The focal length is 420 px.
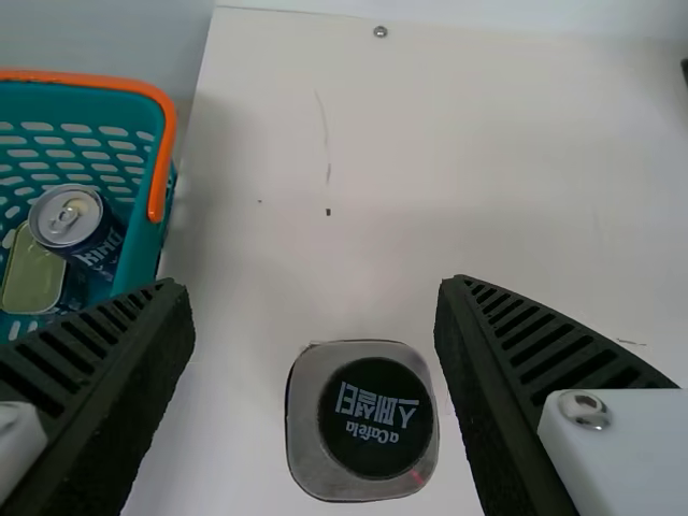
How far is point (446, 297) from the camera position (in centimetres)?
11.1

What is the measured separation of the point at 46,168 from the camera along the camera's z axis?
417 millimetres

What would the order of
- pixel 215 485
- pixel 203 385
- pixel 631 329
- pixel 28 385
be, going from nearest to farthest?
pixel 28 385 → pixel 215 485 → pixel 203 385 → pixel 631 329

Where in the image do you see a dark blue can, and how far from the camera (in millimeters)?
(67,216), 319 millimeters

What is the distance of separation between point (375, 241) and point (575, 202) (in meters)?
0.18

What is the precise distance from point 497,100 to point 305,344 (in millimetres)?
288

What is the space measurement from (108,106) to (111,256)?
123 millimetres

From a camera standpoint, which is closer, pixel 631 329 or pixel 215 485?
pixel 215 485

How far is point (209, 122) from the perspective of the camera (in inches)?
14.70

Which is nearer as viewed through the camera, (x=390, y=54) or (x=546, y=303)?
(x=546, y=303)

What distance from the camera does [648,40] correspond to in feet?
1.43

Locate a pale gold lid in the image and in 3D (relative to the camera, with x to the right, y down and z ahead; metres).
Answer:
(33, 277), at (-0.303, 0.026, 0.405)

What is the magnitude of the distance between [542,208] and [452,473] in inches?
8.84

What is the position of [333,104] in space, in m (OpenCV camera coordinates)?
(-0.009, -0.135, 0.387)

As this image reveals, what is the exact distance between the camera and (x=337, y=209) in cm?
34.9

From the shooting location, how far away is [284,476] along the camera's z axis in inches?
10.89

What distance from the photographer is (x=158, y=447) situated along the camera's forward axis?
11.01 inches

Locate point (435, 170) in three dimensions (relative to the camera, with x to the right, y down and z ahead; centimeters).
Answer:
(8.0, -7.1, 36.7)

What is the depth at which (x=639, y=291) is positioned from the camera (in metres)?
0.34
